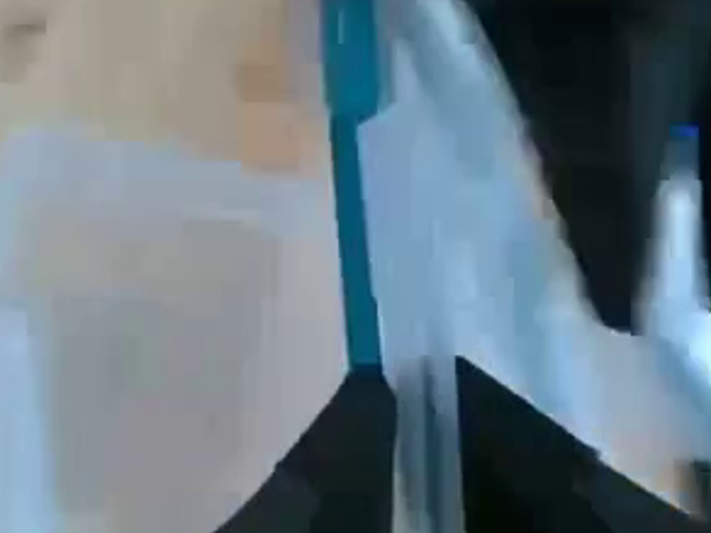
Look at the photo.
What is the depth value of the tub @ (120,390)?
Answer:
29.9 centimetres
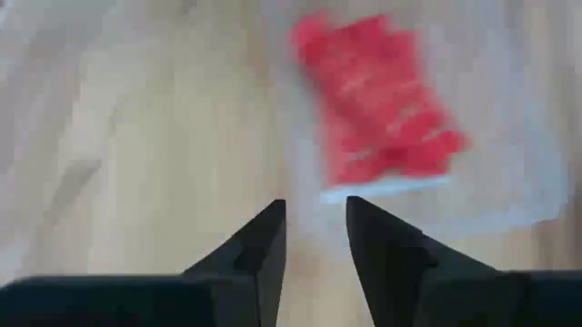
What is the depth value of point (77,45)?
Answer:
26.6 centimetres
